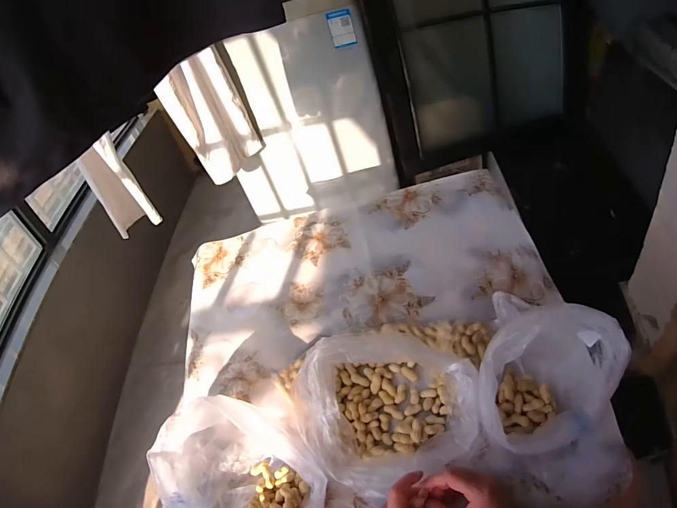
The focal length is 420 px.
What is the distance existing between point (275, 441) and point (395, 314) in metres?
0.256

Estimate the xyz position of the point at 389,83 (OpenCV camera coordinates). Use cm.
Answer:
(16.0, -51.6, 118.2)

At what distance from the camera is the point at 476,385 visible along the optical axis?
17.26 inches

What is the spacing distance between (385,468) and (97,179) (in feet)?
3.085

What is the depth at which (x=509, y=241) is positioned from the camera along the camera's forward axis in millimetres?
648

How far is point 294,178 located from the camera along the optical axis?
1363mm

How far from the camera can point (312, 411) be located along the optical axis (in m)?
0.474

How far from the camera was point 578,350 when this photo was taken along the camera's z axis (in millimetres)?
490

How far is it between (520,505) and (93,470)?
4.142 ft

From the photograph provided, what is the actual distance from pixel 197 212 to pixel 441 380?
164.8cm

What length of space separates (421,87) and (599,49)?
95.8cm

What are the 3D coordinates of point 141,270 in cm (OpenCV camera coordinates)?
(-79.4, 6.4, 154.6)

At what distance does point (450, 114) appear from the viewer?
4.308ft

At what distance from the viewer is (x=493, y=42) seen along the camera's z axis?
3.921 ft

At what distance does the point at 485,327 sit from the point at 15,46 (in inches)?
25.94

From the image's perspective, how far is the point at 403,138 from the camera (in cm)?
136.0

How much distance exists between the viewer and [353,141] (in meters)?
1.267

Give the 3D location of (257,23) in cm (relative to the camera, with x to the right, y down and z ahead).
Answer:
(-9.4, -27.9, 44.0)
